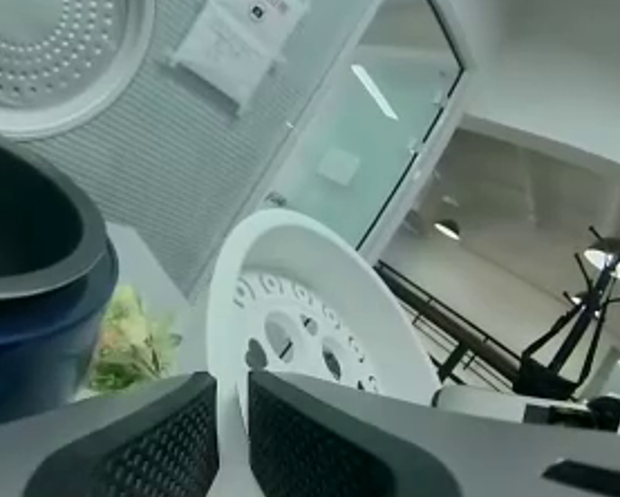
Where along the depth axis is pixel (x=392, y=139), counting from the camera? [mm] About 1867 mm from the camera.
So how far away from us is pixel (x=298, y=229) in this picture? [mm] It's 189 mm away.
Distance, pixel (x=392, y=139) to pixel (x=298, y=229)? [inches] Approximately 72.5 in.
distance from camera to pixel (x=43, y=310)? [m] Close to 0.131 m.
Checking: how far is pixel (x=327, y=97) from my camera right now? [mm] The camera is 1364 mm from pixel (x=327, y=97).
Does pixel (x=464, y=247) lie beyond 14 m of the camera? no
